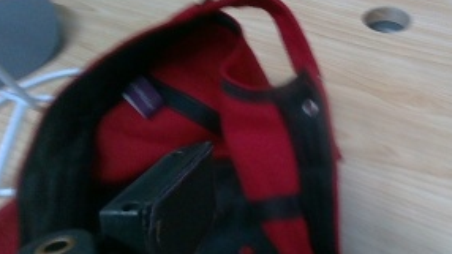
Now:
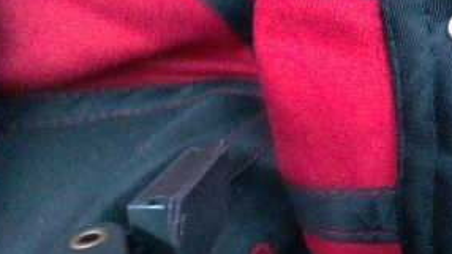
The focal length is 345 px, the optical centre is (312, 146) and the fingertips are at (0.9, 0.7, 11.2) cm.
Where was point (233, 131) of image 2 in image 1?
[221, 184]
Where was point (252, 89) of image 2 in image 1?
[229, 163]
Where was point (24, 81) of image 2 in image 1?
[114, 178]
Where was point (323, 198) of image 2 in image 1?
[266, 204]
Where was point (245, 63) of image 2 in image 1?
[224, 150]
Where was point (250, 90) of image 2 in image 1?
[228, 164]
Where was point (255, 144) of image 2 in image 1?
[235, 188]
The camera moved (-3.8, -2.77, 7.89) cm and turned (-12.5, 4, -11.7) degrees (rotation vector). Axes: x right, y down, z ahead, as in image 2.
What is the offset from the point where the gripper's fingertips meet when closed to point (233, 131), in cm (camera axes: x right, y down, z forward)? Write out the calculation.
Match in image 1: (221, 184)
Lens distortion: small
Without the rotation = (221, 184) rotated by (12.5, -4, 11.7) degrees = (196, 87)
Shift in y = 87 - 131 = -44 px
Pixels from centre = 87 - 146 = -59 px
Depth = (focal length · move down - pixels from centre · move ahead) / shift = (345 · (-2.77) - (-59) · 7.89) / (-44) = (-955.65 - (-465.51)) / (-44) = -490.14 / (-44) = 11.1 cm
Right of the camera = (x - centre x) · depth / focal length = (233 - 312) · 11.1 / 345 = -2.5 cm
Down from the camera = (y - centre y) · depth / focal length = (131 - 146) · 11.1 / 345 = -0.5 cm
Offset = (right, down, depth) - fingertips = (-2.5, -0.5, 11.1) - (0.9, 0.7, 11.2) = (-3.4, -1.2, -0.1) cm
Between the fingers? maybe
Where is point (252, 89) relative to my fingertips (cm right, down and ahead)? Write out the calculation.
Match in image 1: (229, 163)
Lens distortion: small
Without the rotation = (229, 163) rotated by (12.5, -4, 11.7) degrees = (207, 67)
Shift in x = 207 - 252 = -45 px
Pixels from centre = 207 - 312 = -105 px
Depth = (focal length · move right - pixels from centre · move ahead) / shift = (345 · (-3.8) - (-105) · 7.89) / (-45) = (-1311 - (-828.45)) / (-45) = -482.55 / (-45) = 10.7 cm
Right of the camera = (x - centre x) · depth / focal length = (252 - 312) · 10.7 / 345 = -1.9 cm
Down from the camera = (y - centre y) · depth / focal length = (89 - 146) · 10.7 / 345 = -1.8 cm
Offset = (right, down, depth) - fingertips = (-1.9, -1.8, 10.7) - (0.9, 0.7, 11.2) = (-2.8, -2.5, -0.5) cm
Between the fingers? no
